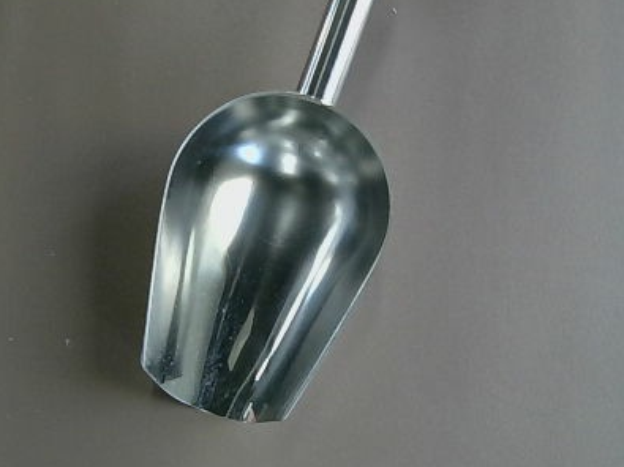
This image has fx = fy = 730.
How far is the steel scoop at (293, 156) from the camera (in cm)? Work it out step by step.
Real size ~ 8.4 cm
Endpoints: (188, 136), (384, 174)
Size in pixels = sqrt((384 - 188)**2 + (174 - 136)**2) = 200 px
Distance from the camera = focal length * real size / size in pixels = 730 * 8.4 / 200 = 30.7 cm
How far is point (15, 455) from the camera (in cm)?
34.2
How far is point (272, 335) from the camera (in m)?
0.323
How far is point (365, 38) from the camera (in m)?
0.356
